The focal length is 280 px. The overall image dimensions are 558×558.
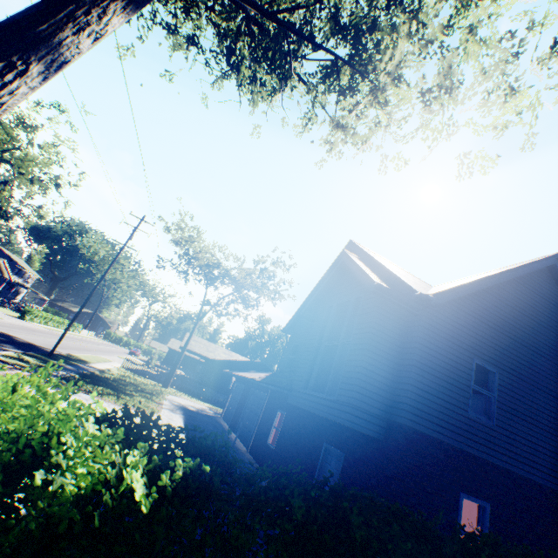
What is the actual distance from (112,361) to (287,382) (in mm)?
27292

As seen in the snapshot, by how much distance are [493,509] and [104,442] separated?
383 inches

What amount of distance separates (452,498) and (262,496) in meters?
6.93

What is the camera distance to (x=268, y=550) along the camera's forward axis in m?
2.32

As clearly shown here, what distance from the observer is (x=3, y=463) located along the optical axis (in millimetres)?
2023

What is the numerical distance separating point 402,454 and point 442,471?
4.22 ft

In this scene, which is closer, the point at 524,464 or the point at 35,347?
the point at 524,464

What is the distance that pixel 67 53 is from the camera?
2.93 meters

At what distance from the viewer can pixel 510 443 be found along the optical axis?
7988 mm

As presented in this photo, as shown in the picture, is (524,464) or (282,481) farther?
(524,464)

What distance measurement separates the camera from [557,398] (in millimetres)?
9148

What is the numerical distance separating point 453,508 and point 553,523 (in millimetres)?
3679

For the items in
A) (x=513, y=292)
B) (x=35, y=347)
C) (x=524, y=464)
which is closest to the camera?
(x=524, y=464)

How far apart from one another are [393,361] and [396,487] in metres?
2.96

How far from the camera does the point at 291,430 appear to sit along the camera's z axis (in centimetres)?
1177

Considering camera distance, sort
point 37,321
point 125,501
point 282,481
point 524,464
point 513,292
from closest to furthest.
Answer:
point 125,501 → point 282,481 → point 524,464 → point 513,292 → point 37,321

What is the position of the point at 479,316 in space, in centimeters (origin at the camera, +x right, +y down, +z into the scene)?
(636, 118, 887)

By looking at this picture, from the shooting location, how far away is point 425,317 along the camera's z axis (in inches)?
318

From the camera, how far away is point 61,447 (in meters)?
2.17

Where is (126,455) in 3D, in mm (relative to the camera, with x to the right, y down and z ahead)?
(-1365, 1585, 2504)

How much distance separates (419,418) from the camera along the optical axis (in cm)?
717

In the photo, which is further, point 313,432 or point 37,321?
point 37,321

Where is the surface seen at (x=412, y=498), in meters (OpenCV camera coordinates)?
(3.14, 5.15, 6.55)
